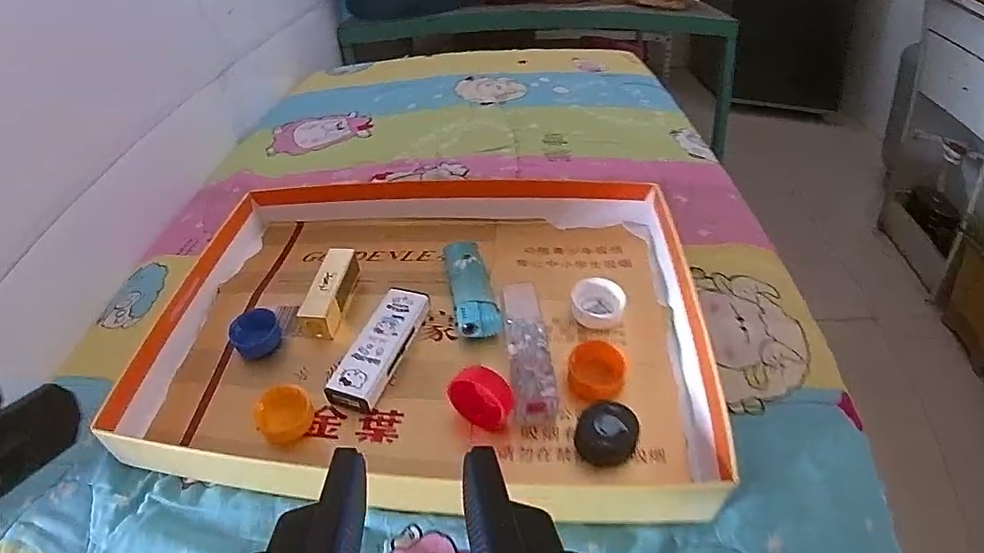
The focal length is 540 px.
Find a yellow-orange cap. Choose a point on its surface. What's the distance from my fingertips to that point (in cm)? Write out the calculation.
Where the fingertips would meet: pixel (423, 473), depth ≈ 12.9 cm
Yellow-orange cap: pixel (284, 414), depth ≈ 26.5 cm
Ahead = object depth - fingertip depth = 26.5 - 12.9 = 13.6 cm
Right of the fingertips ≈ -6.8 cm
Down from the fingertips ≈ 0.9 cm
Straight-line distance = sqrt(ahead^2 + right^2 + down^2) = sqrt(13.6^2 + (-6.8)^2 + 0.9^2) = 15.2 cm
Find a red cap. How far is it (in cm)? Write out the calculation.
Position in the image: (480, 398)
Edges: (458, 373), (507, 423)
Apparent size = sqrt((507 - 458)^2 + (423 - 373)^2) = 70 px
Actual size ≈ 3.2 cm
Depth = focal length * actual size / apparent size = 540 * 3.2 / 70 = 24.7 cm
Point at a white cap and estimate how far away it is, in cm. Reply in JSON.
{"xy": [599, 301], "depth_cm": 29.9}
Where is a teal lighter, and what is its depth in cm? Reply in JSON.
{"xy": [469, 290], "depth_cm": 30.4}
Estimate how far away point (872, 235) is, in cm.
110.7
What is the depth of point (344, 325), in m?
0.32
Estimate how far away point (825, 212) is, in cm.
120.9
